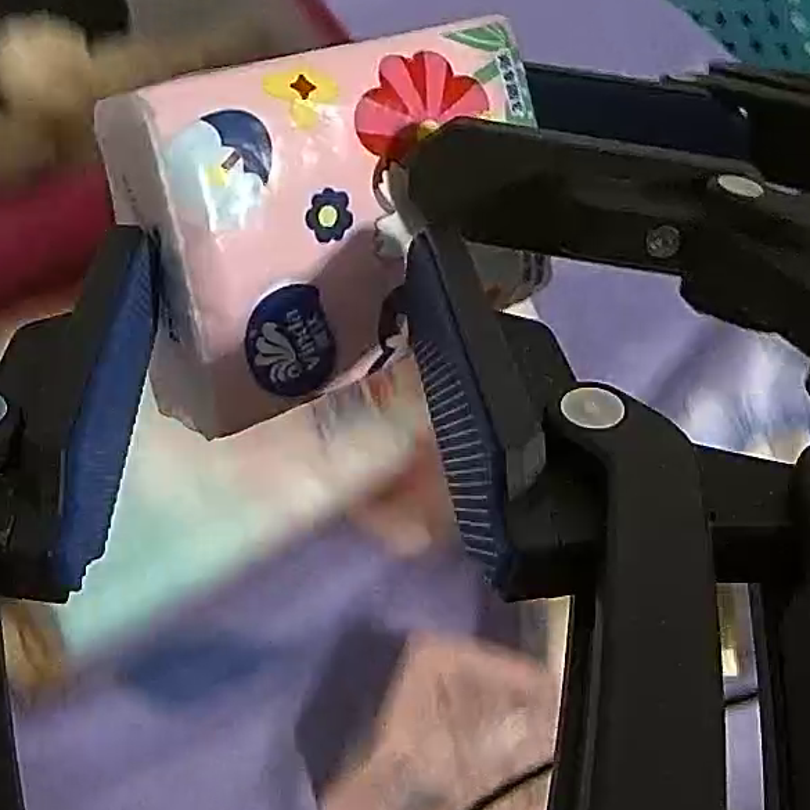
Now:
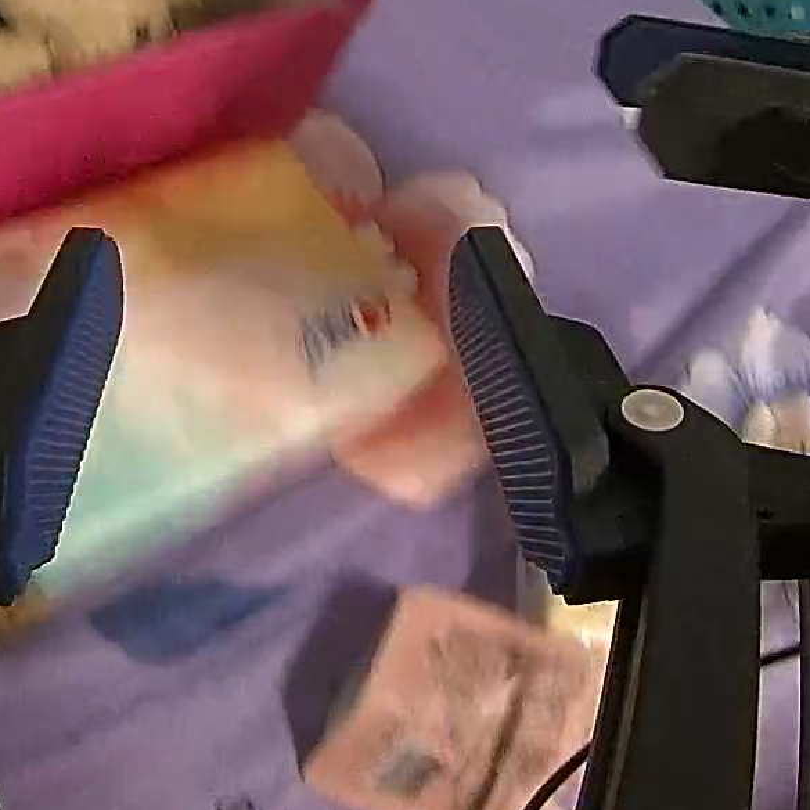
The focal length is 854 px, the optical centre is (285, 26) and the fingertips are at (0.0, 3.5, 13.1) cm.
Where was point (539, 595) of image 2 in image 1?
[540, 637]
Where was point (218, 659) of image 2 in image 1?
[236, 708]
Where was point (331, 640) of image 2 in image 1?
[343, 687]
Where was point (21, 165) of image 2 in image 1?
[33, 250]
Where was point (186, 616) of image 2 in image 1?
[204, 670]
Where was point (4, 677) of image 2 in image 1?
[32, 726]
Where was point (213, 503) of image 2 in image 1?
[228, 564]
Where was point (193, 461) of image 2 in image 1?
[208, 525]
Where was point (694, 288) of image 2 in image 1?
[691, 330]
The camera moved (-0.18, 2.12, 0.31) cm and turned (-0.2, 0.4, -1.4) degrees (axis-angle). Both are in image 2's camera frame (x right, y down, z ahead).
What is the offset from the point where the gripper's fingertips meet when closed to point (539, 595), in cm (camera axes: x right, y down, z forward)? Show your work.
In image 1: (540, 637)
Lens distortion: too large to triangulate
Estimated depth ≈ 20.1 cm
Right of the camera ≈ 7.4 cm
Down from the camera ≈ 16.6 cm
From the fingertips = (right, down, depth) - fingertips = (7.4, 16.6, 20.1) - (0.0, 3.5, 13.1) = (7.4, 13.1, 7.0) cm
Would closing now pinch that exact spot? no
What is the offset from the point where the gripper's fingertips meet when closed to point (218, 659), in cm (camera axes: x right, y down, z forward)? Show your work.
In image 1: (236, 708)
Lens distortion: too large to triangulate
Estimated depth ≈ 18.4 cm
Right of the camera ≈ -1.8 cm
Down from the camera ≈ 17.1 cm
From the fingertips = (right, down, depth) - fingertips = (-1.8, 17.1, 18.4) - (0.0, 3.5, 13.1) = (-1.8, 13.6, 5.3) cm
Would closing now pinch that exact spot? no
